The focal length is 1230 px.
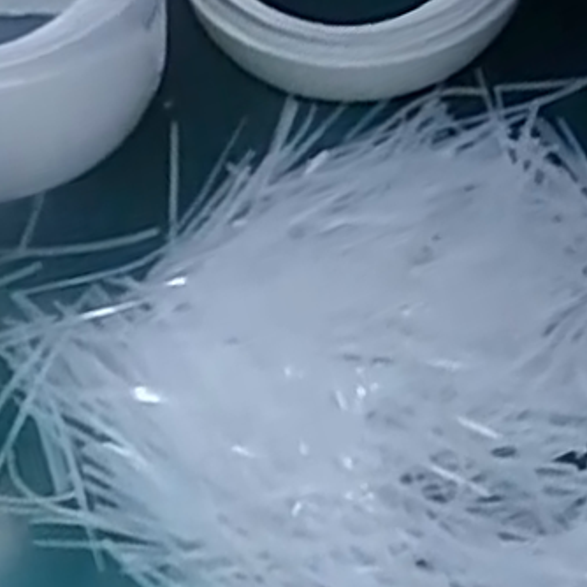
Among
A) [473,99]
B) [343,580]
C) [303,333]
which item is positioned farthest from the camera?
[473,99]

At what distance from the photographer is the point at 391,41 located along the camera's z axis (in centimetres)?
37.5

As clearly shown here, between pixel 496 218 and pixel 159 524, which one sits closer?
pixel 159 524

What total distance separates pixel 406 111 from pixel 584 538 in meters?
0.146

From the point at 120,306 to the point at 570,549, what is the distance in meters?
0.139

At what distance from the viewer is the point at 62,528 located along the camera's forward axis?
331mm

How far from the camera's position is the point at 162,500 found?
1.079 ft

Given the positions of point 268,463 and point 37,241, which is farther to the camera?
point 37,241

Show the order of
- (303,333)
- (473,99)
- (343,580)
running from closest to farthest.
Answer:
1. (343,580)
2. (303,333)
3. (473,99)

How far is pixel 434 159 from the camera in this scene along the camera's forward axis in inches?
14.78

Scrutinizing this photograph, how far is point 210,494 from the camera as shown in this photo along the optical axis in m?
0.326

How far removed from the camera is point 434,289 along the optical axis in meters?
0.351

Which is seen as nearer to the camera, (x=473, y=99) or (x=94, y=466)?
(x=94, y=466)

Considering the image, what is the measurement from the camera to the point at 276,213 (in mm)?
368

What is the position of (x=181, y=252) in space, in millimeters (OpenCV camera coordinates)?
(-33, -12, 366)

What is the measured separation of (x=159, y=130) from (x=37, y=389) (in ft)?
0.319

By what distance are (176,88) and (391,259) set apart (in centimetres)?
9.6

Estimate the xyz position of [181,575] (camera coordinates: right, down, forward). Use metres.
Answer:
(-0.029, 0.072, 0.321)

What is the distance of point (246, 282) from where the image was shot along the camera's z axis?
357 millimetres

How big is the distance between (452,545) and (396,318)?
0.064 metres

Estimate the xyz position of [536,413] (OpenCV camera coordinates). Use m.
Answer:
(0.065, 0.032, 0.333)

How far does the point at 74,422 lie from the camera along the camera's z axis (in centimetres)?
34.3

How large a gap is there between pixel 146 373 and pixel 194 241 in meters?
0.046
